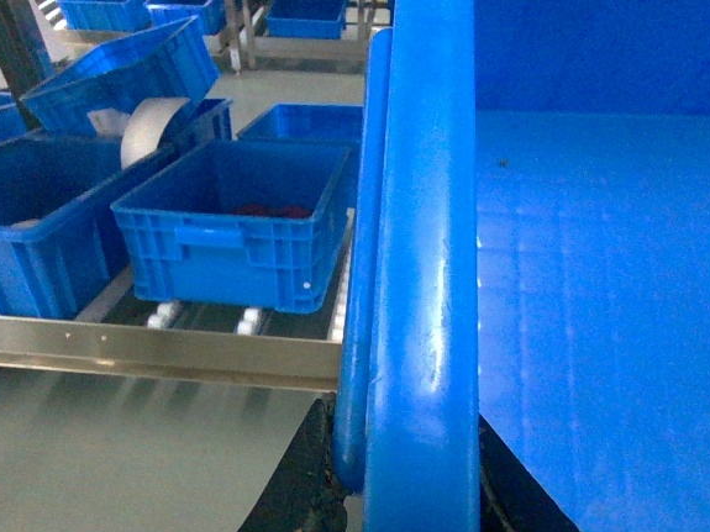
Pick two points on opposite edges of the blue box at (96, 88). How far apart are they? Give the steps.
Actual span ~ 44.3 cm
Endpoints: (30, 108), (209, 56)
Span in the image = sqrt((209 - 30)**2 + (108 - 56)**2) = 186 px
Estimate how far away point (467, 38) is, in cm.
9.5
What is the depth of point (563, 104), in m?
0.28
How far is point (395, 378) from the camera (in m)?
0.07
